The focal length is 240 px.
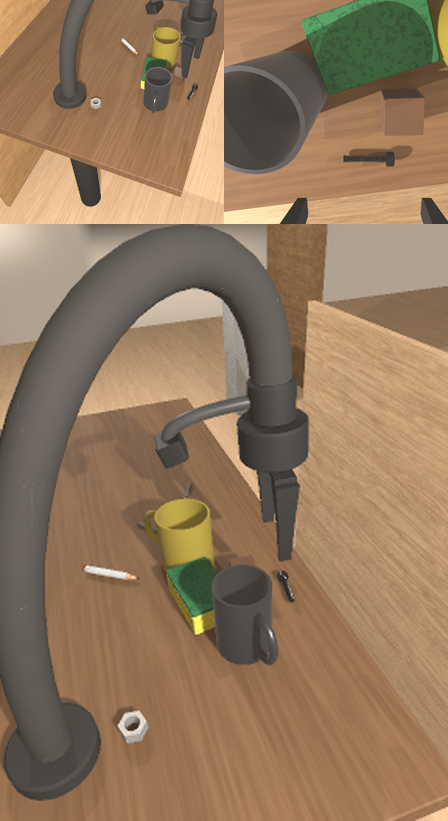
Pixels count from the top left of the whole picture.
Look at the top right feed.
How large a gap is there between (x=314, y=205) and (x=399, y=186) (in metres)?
0.61

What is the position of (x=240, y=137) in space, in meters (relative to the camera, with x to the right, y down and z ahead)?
(-0.068, 0.018, 0.182)

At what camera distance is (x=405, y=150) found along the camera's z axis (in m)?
0.25

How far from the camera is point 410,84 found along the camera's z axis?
0.23 meters

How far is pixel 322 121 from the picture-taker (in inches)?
9.70

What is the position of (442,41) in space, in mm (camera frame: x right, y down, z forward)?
(76, -51, 167)

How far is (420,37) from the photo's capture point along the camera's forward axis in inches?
6.88

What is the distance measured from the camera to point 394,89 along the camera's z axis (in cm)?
22.6

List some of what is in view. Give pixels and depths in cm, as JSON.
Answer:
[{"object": "mug", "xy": [256, 111], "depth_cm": 22.0}, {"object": "block", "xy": [402, 112], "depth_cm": 19.9}, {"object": "bolt", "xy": [377, 158], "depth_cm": 24.2}, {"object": "sponge", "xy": [371, 41], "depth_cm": 18.0}]

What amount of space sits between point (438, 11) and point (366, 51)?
0.06m

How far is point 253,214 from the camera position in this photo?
1190 mm

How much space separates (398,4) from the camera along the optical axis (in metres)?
0.17

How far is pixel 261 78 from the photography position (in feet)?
0.77
